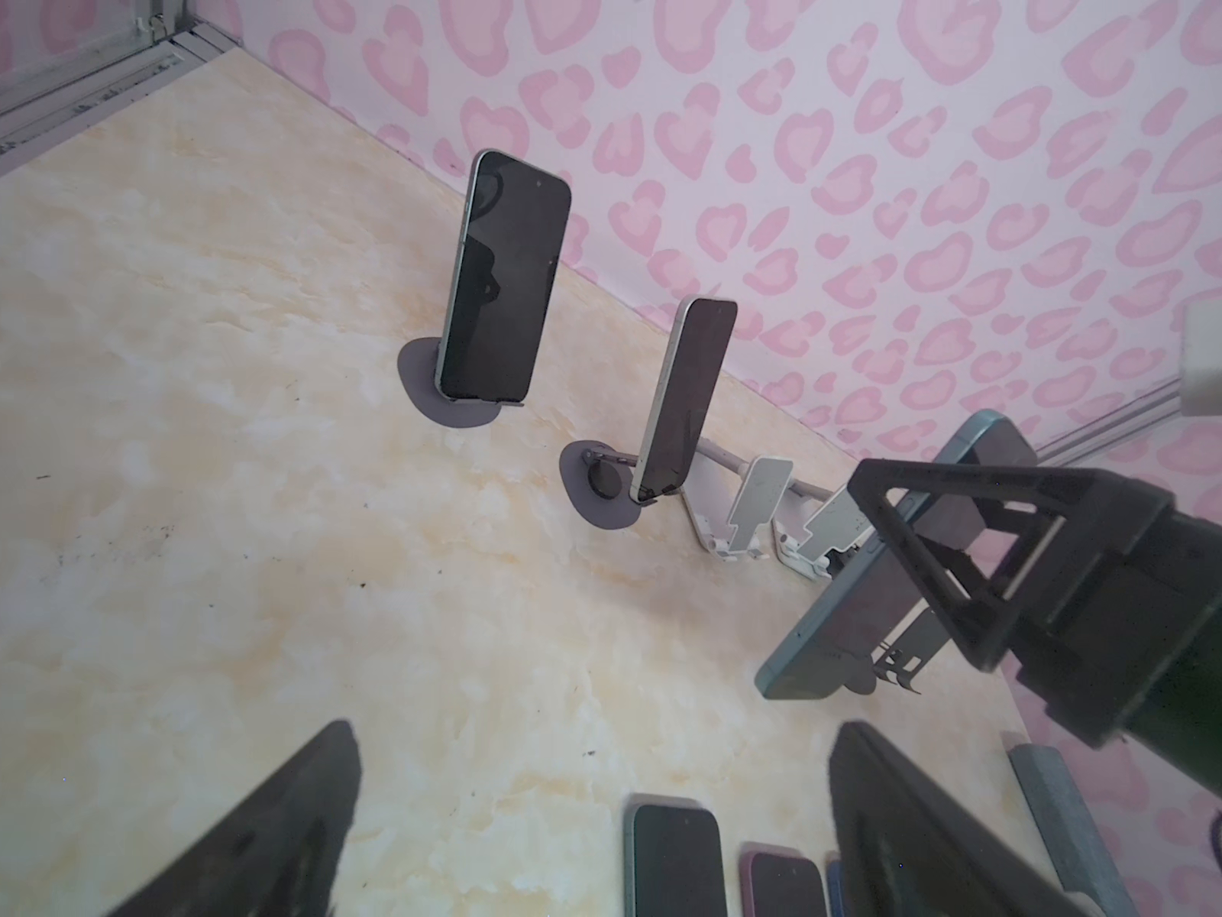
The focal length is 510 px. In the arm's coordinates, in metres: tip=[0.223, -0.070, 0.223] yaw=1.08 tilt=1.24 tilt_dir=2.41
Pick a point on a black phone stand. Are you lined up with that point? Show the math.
Black phone stand: pixel (594, 469)
Going straight down, the gripper lands at: (324, 845)
Error right in the image ≈ 0.139 m
Error up in the image ≈ 0.258 m
Image right, in the arm's axes = (cos(yaw), sin(yaw)) = (cos(1.08), sin(1.08)) = (0.471, 0.882)
Image up, in the arm's axes = (-sin(yaw), cos(yaw)) = (-0.882, 0.471)
Move = error right × image right + error up × image up = 0.139 × (0.471, 0.882) + 0.258 × (-0.882, 0.471) = (-0.162, 0.244) m
Goal = tip + move = (0.223, -0.070) + (-0.162, 0.244) = (0.061, 0.174) m
Length of the move = √((-0.162)² + 0.244²) = 0.293 m
Lined up (within 0.02 m)? 0.293 ≥ 0.02, so no
